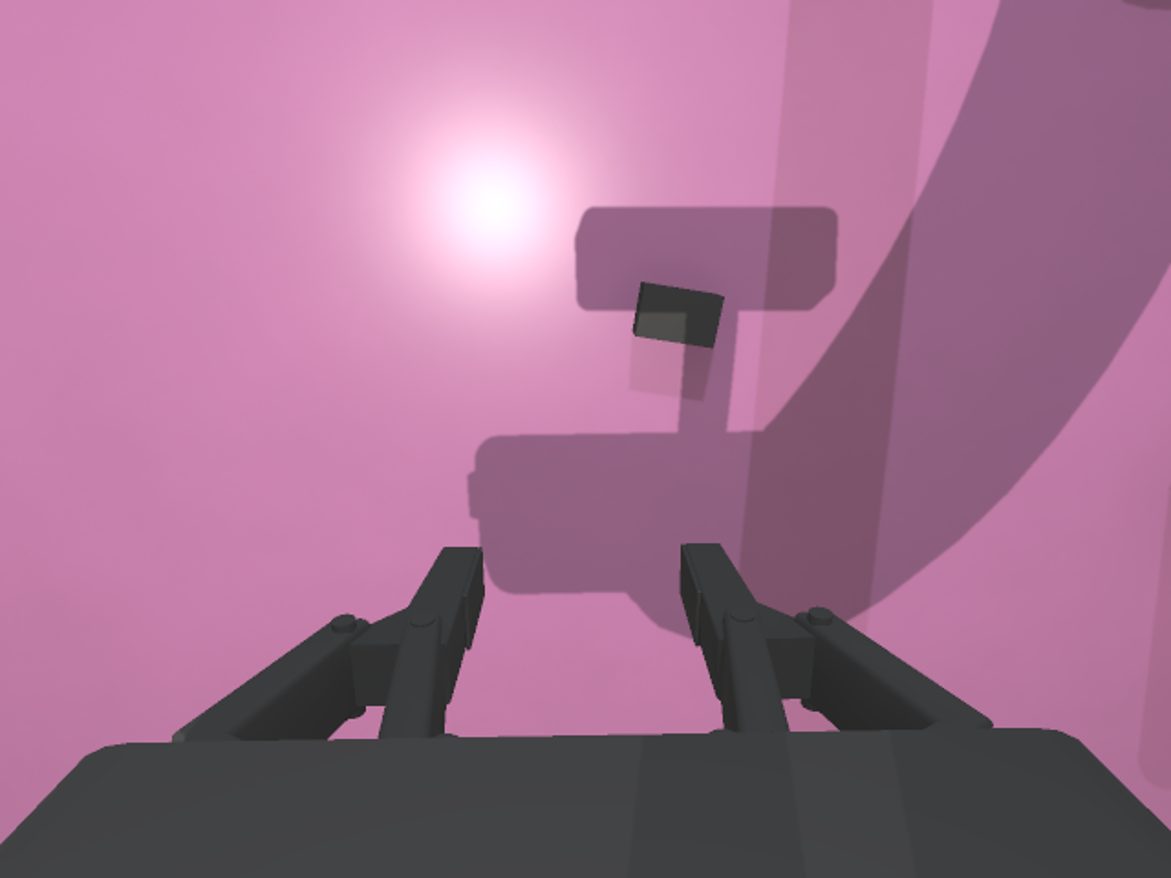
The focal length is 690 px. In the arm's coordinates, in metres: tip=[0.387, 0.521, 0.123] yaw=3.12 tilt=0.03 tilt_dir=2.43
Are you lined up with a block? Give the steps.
Block: at (677, 315)
Spot straight below the gripper: (573, 418)
Gap right in the picture: about 0.044 m
Gap up in the picture: about 0.047 m
Picture right, in the arm's axes = (cos(yaw), sin(yaw)) = (cos(3.12), sin(3.12)) = (-1.000, 0.022)
Picture up, in the arm's axes = (-sin(yaw), cos(yaw)) = (-0.022, -1.000)
Move = gap right * picture right + gap up * picture up = 0.044 * (-1.000, 0.022) + 0.047 * (-0.022, -1.000) = (-0.045, -0.046) m
Goal = tip + move = (0.387, 0.521) + (-0.045, -0.046) = (0.342, 0.475) m
Length of the move = sqrt((-0.045)^2 + (-0.046)^2) = 0.064 m
Lined up (within 0.02 m)? 0.064 >= 0.02, so no
